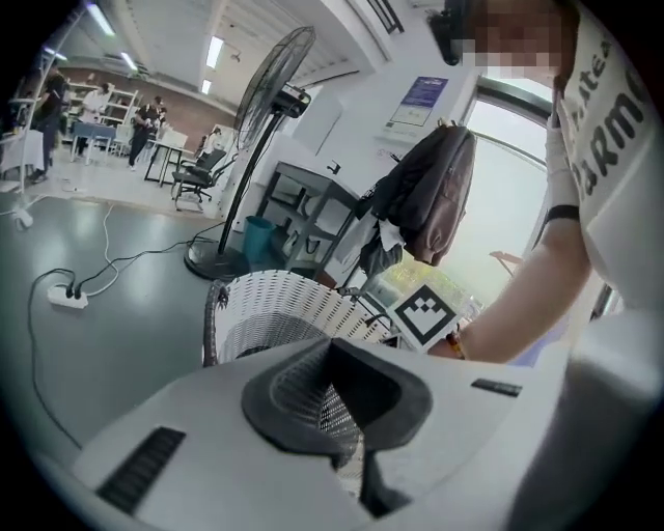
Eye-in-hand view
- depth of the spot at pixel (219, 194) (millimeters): 2291
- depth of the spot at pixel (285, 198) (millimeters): 1425
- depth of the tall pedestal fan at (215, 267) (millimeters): 746
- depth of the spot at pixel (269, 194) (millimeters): 1194
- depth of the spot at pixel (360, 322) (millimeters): 428
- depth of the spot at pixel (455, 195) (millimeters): 523
